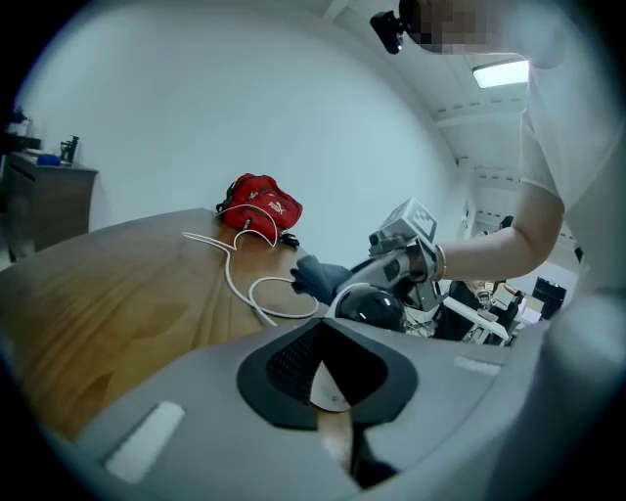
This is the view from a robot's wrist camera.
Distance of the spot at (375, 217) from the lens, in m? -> 1.22 m
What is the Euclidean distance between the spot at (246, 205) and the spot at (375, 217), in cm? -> 103 cm
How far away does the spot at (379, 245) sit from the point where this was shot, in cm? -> 23 cm
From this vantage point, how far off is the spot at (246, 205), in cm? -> 59 cm
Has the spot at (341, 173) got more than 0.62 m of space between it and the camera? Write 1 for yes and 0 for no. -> 1
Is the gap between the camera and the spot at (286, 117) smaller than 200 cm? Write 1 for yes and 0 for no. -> 1
